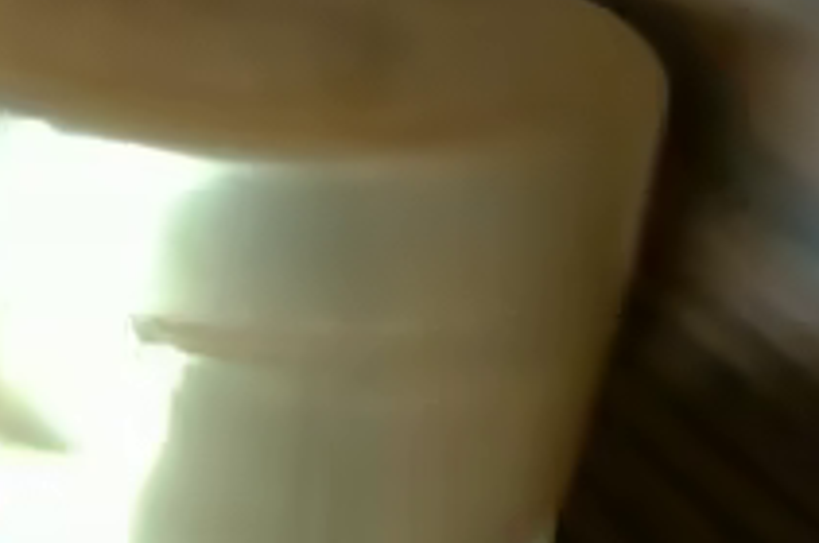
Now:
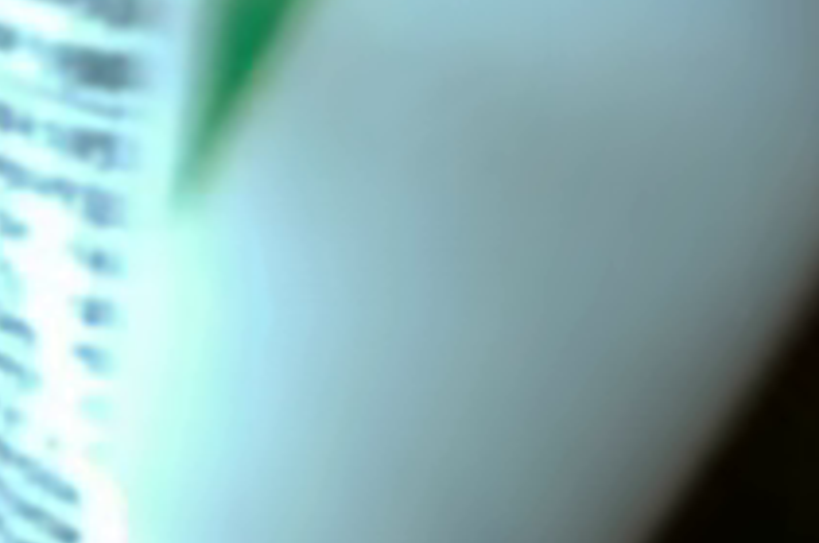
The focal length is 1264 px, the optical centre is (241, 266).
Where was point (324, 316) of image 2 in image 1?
out of view
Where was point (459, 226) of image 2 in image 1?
out of view
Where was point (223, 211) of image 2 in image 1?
out of view
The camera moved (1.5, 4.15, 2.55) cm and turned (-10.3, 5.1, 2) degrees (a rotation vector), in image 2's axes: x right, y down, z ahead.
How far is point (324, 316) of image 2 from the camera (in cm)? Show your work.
Match in image 1: out of view, so can't triangulate
Estimated depth: about 6.7 cm
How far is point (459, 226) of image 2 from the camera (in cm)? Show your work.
Match in image 1: out of view, so can't triangulate
Estimated depth: about 6.5 cm
